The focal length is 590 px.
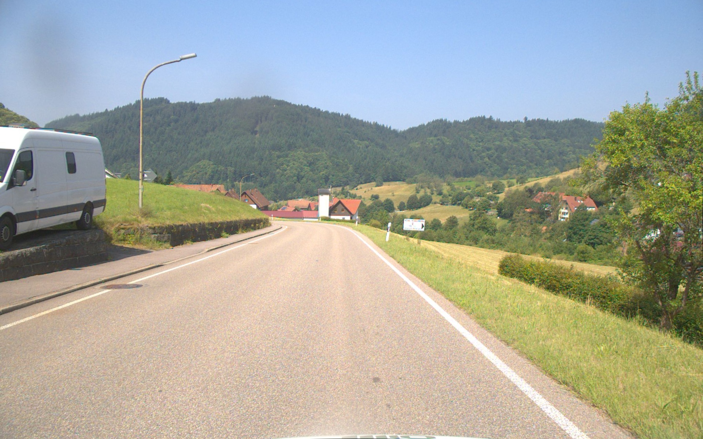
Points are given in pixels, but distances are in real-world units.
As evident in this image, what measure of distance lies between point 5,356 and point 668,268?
1869 centimetres

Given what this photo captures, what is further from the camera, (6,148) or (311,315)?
(6,148)

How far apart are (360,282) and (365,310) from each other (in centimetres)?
368

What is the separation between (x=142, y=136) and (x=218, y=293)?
14.4 m

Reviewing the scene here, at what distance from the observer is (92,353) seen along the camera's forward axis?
21.4 feet

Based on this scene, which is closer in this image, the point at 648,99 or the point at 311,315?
the point at 311,315

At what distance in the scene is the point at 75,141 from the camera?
636 inches

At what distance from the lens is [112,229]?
2155 cm

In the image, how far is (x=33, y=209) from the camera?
13643 mm

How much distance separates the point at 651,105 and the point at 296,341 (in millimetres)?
17675

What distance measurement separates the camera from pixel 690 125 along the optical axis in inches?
718

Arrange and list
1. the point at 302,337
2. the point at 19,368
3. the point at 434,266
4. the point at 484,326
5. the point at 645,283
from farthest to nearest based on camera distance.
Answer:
the point at 645,283
the point at 434,266
the point at 484,326
the point at 302,337
the point at 19,368

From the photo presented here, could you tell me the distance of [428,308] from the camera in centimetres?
970

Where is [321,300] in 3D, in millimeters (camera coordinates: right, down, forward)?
(-633, 1427, 10476)

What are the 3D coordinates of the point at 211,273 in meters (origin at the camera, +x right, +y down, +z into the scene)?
(-3.66, 1.39, 14.87)

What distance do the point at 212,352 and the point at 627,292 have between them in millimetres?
25621

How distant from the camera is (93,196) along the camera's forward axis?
1717 cm

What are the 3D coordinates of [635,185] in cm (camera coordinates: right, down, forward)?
(901, -94, 1914)

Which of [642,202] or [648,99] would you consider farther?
[648,99]

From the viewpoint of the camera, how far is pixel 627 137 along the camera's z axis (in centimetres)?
1911

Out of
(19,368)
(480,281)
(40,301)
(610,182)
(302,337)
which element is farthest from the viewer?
(610,182)

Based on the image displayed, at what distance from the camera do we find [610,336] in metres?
7.05

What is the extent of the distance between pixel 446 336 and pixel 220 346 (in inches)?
110
